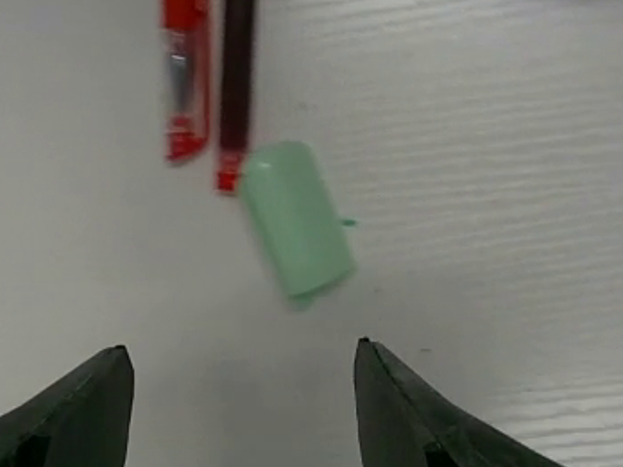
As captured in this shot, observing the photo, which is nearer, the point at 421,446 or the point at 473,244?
the point at 421,446

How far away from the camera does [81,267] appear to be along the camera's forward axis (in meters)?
0.218

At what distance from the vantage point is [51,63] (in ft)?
0.691

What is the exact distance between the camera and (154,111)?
209 millimetres

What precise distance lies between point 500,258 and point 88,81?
13.1 centimetres

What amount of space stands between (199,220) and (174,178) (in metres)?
0.015

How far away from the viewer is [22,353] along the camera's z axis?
0.733 feet

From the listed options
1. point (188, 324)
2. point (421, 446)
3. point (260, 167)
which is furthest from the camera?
point (188, 324)

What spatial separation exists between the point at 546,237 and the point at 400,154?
0.047 metres

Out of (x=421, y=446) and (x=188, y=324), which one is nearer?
(x=421, y=446)

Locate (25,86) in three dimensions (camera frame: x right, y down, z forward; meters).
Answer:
(-0.087, -0.045, 0.212)

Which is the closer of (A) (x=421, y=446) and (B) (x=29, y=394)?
(A) (x=421, y=446)

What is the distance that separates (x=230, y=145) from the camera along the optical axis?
0.667ft

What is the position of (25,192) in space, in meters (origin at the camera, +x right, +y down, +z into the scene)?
(-0.089, -0.013, 0.216)

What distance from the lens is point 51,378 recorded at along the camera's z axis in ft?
0.734

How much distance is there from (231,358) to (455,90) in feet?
0.335

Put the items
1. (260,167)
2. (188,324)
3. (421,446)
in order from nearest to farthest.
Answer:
(421,446), (260,167), (188,324)

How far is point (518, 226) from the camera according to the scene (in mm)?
202

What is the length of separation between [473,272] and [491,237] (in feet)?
0.037

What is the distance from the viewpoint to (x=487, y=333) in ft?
0.677

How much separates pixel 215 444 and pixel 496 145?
124 millimetres

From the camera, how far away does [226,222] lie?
21.1cm

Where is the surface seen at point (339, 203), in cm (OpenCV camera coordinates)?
(0.8, -0.9, 20.7)
